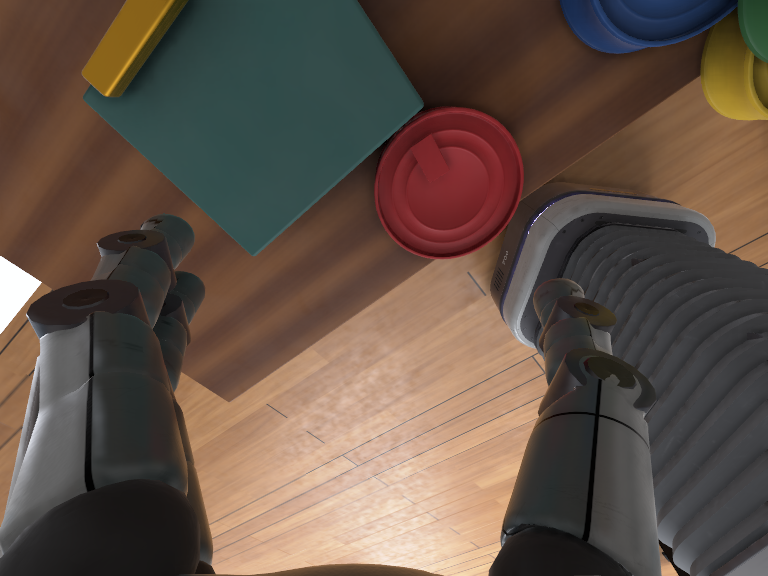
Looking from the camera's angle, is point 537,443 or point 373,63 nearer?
point 537,443

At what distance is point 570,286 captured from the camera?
4.83 inches

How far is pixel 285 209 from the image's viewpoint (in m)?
0.18

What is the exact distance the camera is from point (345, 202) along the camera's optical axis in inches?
9.08

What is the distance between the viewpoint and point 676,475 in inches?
20.40

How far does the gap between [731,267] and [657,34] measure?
69.4cm

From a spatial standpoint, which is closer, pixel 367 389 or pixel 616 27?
pixel 616 27

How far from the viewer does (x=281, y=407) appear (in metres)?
1.52

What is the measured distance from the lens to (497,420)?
5.179 feet

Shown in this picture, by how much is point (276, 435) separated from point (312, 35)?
1.79 m

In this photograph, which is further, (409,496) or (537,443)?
(409,496)

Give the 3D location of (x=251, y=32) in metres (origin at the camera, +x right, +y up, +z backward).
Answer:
(-0.058, 0.111, -0.139)

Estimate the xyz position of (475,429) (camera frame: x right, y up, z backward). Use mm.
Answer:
(460, -711, -1612)

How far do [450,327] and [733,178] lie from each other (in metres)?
1.01

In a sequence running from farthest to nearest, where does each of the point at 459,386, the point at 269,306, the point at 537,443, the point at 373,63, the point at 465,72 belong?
the point at 459,386
the point at 269,306
the point at 465,72
the point at 373,63
the point at 537,443

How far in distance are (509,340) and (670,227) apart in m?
0.66

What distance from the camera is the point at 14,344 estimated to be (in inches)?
51.87

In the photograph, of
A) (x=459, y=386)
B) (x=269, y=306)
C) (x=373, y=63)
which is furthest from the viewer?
(x=459, y=386)

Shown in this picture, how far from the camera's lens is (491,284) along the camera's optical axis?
1.14 m

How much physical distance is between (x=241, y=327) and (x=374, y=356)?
1.11m

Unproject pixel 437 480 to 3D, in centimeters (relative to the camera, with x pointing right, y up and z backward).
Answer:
(30.7, -110.4, -184.1)

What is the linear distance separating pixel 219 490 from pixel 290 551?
854mm

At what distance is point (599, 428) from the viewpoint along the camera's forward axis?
2.47 inches
